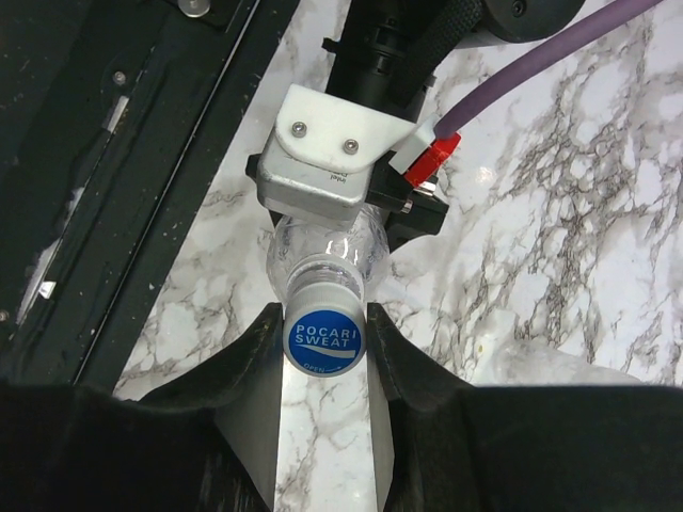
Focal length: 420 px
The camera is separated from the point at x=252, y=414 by 80 mm.
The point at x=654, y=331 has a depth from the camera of 506 mm.
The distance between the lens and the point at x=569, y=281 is 483 mm.
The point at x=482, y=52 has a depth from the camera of 459 mm.
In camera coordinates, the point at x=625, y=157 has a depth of 496 mm.
